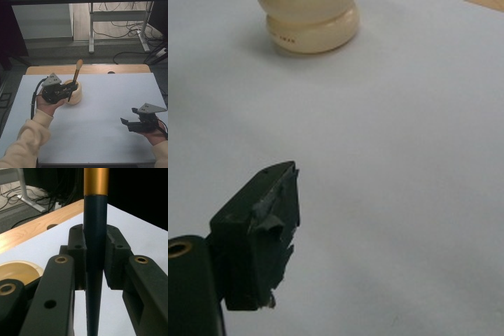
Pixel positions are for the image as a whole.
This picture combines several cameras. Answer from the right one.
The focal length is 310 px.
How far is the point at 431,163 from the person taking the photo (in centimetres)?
22.5

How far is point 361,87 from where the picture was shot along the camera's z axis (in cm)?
28.9

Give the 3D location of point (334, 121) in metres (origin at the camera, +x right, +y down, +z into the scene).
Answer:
(-0.001, -0.041, 0.266)

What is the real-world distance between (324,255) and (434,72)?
20.5 centimetres

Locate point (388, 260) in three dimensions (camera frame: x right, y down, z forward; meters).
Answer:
(0.033, 0.058, 0.185)

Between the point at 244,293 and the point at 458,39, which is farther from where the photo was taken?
the point at 458,39

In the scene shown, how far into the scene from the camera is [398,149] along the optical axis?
0.779 ft

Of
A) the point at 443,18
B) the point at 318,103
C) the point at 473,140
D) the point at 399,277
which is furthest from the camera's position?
the point at 443,18

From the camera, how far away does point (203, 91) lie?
0.315 metres

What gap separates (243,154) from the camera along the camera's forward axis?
0.844 ft

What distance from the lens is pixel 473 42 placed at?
0.311 metres

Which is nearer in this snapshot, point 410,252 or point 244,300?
point 244,300

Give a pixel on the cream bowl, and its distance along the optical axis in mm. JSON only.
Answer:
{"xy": [310, 23], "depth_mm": 299}

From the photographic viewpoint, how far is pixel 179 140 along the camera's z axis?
0.277 metres

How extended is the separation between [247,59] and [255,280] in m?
0.312

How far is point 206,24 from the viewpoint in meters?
0.399

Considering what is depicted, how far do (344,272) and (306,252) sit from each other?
2.9cm

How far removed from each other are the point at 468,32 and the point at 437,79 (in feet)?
0.304
